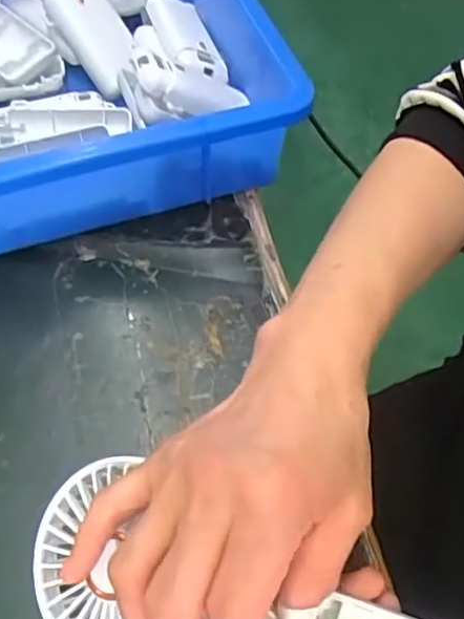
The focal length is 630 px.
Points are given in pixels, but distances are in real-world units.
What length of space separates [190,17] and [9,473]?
1.186ft

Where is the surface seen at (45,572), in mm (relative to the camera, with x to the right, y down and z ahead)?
(-81, 115, 270)

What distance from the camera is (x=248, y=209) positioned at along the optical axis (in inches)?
17.17

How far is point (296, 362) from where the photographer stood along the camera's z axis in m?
0.247

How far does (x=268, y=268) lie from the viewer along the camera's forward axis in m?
0.407

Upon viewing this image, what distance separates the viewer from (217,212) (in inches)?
16.93

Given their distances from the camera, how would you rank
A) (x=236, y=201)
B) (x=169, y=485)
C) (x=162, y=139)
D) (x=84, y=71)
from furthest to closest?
(x=84, y=71), (x=236, y=201), (x=162, y=139), (x=169, y=485)

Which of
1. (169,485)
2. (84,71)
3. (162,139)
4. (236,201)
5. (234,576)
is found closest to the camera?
(234,576)

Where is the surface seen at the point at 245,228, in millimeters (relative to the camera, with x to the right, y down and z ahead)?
(9, -54, 425)

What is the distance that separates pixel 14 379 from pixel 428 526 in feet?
0.865

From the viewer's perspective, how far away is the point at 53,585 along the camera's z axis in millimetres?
268

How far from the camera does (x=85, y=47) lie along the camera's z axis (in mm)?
486

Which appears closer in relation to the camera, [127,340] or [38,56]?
[127,340]

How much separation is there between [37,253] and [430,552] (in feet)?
1.003

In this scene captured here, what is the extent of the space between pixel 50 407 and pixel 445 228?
0.762 feet

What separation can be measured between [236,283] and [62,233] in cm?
11.7

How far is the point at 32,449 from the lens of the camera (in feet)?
1.122

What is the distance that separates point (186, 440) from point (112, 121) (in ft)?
0.873

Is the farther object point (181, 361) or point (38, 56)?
point (38, 56)

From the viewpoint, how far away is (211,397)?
362mm

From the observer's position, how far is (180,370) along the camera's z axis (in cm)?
37.0

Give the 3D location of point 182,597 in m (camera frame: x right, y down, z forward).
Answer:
(-0.016, 0.094, 0.201)

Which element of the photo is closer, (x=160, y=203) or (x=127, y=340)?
(x=127, y=340)
